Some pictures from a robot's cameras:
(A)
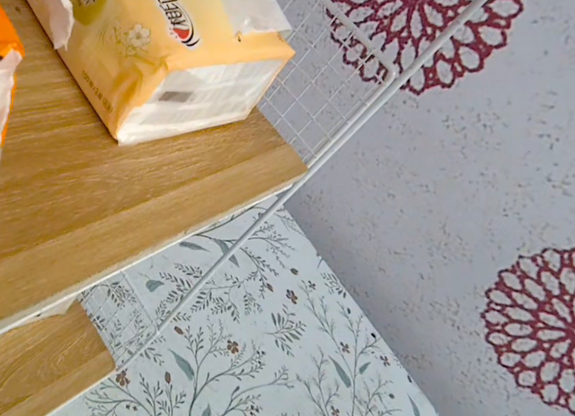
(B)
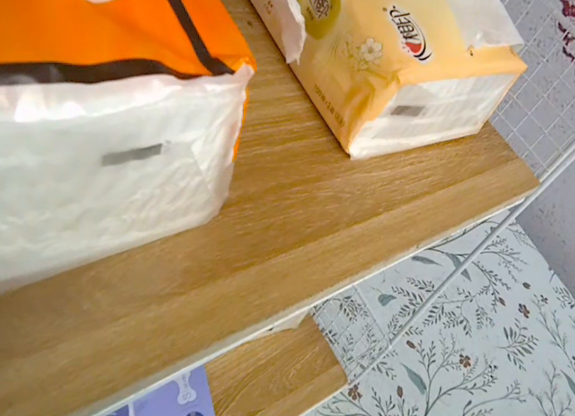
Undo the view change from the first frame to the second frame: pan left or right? right
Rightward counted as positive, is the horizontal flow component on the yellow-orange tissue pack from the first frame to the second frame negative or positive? positive
